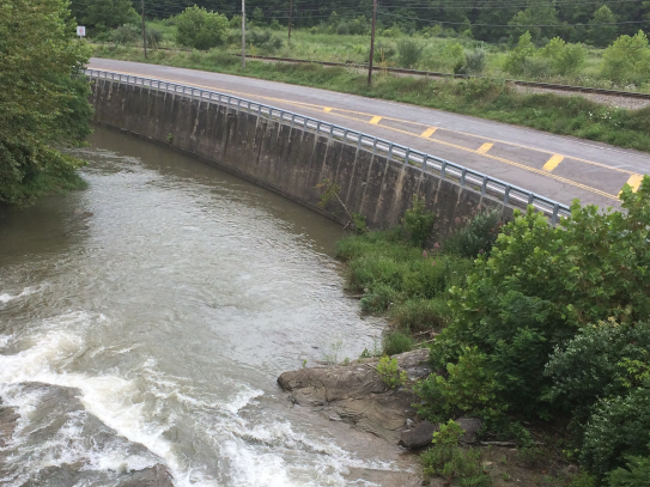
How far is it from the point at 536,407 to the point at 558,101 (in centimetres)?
2416

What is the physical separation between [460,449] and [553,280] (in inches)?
138

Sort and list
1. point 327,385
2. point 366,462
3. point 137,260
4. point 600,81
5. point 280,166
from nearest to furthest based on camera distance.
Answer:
1. point 366,462
2. point 327,385
3. point 137,260
4. point 280,166
5. point 600,81

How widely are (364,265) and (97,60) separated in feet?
164

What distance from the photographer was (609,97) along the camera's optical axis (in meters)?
35.0

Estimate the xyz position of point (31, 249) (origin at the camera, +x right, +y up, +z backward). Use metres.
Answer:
(-9.39, -0.18, -23.61)

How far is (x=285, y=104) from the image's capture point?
40870mm

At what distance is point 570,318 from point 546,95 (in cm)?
2479

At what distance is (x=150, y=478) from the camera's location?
38.7 ft

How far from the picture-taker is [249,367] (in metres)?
16.4

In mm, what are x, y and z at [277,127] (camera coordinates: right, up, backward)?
(-2183, 5171, -34246)

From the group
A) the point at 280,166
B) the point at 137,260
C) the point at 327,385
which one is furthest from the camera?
the point at 280,166

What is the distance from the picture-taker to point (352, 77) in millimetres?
47516

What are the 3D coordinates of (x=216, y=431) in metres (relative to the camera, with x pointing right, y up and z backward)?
(-2.00, -3.44, -13.48)

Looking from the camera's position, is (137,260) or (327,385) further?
(137,260)

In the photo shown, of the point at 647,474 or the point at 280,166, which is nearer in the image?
the point at 647,474

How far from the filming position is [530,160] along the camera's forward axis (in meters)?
27.9

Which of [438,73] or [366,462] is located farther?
[438,73]

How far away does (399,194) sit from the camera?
26043mm

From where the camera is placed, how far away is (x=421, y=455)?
12.9 m

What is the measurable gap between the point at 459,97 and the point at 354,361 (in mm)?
26186

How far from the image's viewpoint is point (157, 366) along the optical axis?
1589 cm

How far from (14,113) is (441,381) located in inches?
644
